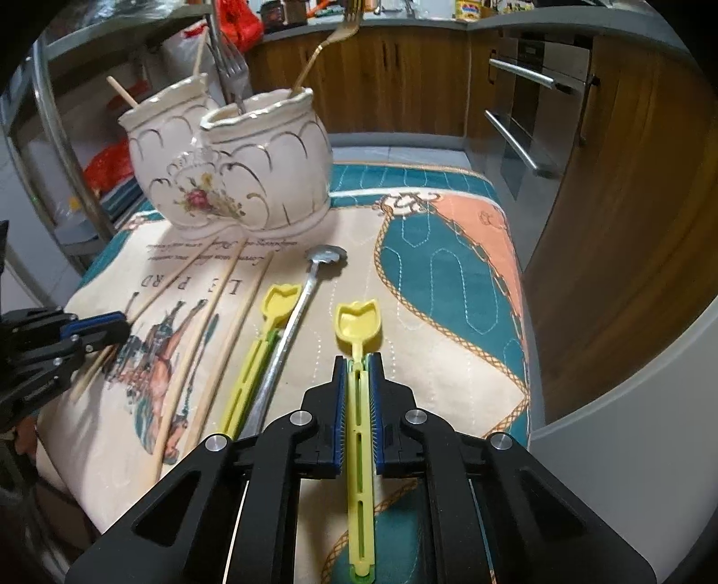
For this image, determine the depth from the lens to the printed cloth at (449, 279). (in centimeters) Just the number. 15.9
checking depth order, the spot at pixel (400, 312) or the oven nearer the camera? spot at pixel (400, 312)
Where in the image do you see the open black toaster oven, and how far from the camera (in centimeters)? not in view
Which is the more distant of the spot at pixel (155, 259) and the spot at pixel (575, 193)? spot at pixel (575, 193)
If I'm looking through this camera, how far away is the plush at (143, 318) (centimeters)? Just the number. not in view
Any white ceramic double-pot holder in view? yes
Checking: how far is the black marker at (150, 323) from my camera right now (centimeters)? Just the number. can't see any black marker
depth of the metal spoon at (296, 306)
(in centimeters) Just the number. 15.2
